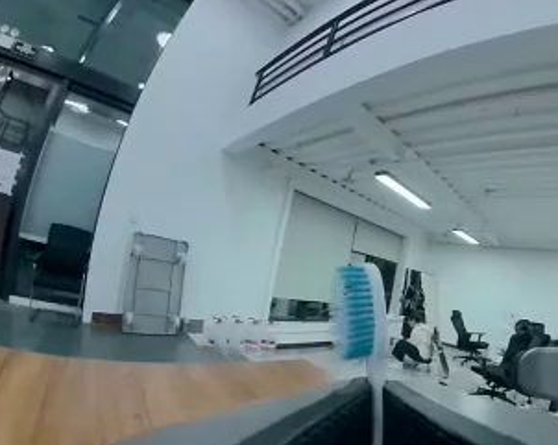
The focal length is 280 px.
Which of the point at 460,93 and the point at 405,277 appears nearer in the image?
the point at 460,93

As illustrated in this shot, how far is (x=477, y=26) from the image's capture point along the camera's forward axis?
111.2cm

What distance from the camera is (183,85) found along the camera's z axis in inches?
142.69

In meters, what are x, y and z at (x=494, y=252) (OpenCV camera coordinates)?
(4.617, 0.590, 4.819)

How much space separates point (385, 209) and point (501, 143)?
11.970 ft

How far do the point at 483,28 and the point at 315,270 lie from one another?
173.34 inches

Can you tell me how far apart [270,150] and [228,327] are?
2.60m

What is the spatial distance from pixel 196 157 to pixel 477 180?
366.7 centimetres

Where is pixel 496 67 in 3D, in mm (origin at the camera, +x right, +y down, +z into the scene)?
(1168, -958, 1185)

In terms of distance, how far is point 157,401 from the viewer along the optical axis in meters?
0.52

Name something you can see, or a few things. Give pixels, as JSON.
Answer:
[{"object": "toothbrush", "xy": [361, 314]}]

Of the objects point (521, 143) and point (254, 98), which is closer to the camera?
point (521, 143)

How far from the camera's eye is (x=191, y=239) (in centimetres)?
370.5

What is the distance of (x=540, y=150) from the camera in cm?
184.3

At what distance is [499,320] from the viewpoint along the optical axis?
4381 mm

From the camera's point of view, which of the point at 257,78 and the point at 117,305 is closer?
the point at 117,305

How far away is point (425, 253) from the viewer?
18.431 feet

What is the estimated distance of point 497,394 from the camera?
2.44 m
